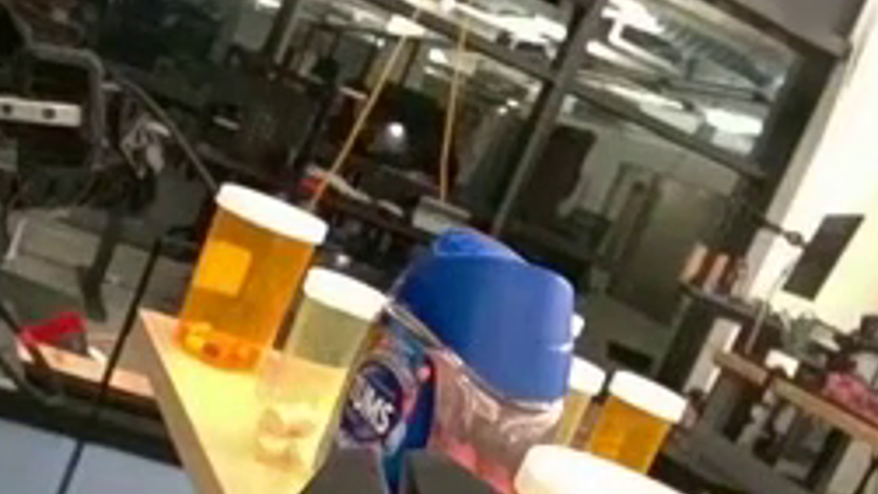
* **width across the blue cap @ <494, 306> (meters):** 0.047
